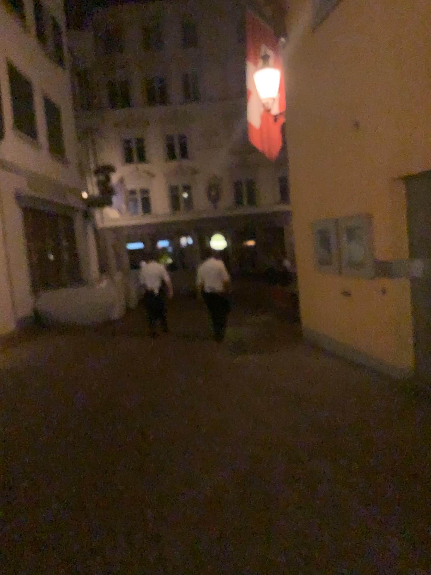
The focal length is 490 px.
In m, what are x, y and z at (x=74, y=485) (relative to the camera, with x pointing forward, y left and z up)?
(3.33, 0.96, -1.39)

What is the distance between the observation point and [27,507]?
122 inches

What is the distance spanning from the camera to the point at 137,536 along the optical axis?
2.66 m

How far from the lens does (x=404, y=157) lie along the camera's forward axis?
4.48m

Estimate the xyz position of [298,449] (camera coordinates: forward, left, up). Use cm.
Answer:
(364, -63, -125)

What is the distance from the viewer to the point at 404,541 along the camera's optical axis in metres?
2.44

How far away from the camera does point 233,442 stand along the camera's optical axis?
387cm

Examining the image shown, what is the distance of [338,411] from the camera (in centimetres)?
438

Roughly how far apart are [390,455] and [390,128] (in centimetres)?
296

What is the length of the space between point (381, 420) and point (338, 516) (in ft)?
5.02

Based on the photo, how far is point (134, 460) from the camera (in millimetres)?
3648

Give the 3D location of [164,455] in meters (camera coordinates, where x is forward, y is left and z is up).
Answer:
(3.70, 0.38, -1.33)

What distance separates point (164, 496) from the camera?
3.08 m

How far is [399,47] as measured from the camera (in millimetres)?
4348
